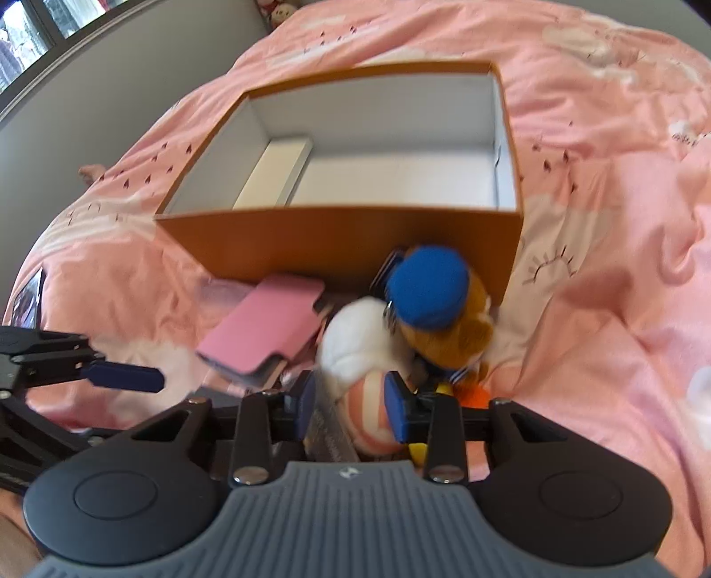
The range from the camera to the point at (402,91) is 0.306 m.
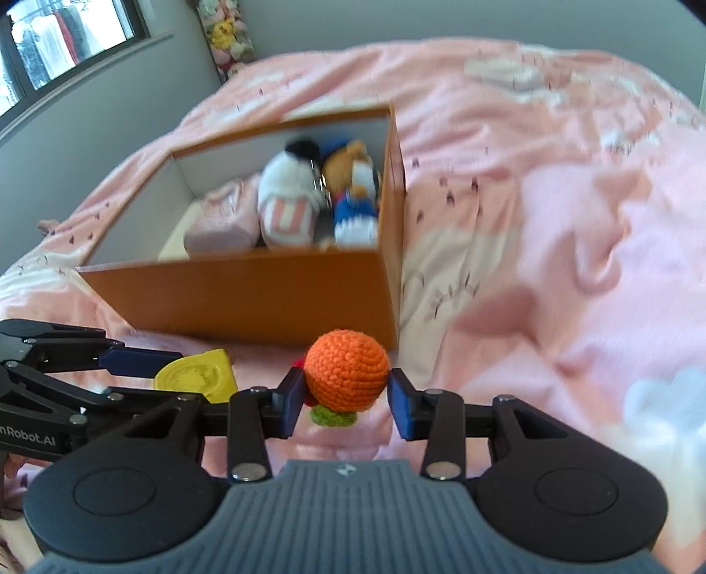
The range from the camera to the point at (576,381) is 0.164 m.
